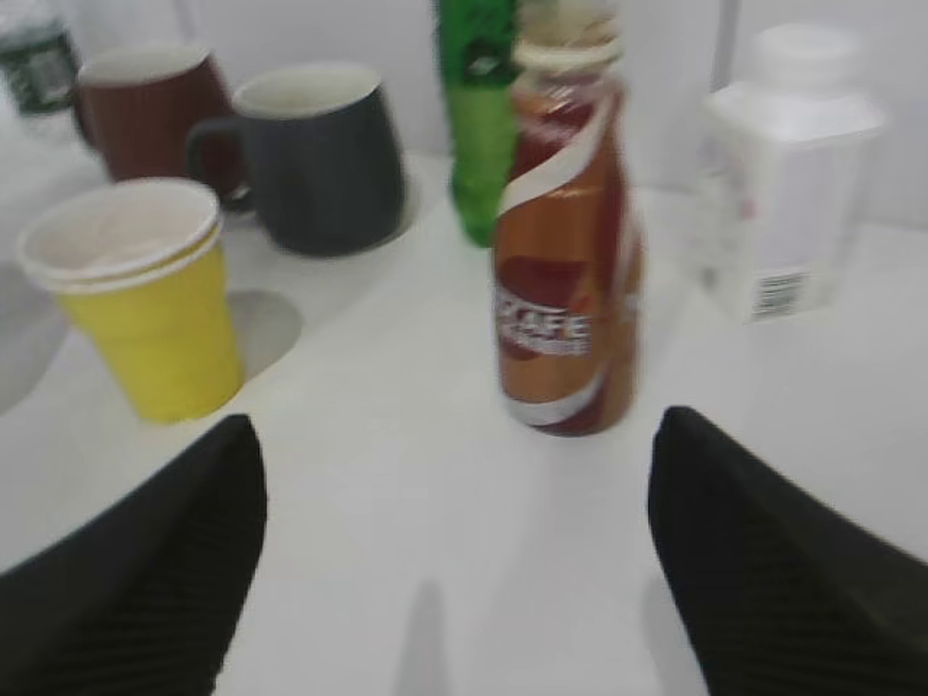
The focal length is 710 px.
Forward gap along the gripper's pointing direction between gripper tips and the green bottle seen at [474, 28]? 215 millimeters
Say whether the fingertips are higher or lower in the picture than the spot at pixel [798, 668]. Higher
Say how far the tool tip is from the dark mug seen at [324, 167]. 249 millimeters
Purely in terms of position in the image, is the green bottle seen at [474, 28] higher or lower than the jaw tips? Higher
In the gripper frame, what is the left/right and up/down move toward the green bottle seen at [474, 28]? Right by 10 millimeters, up by 62 millimeters
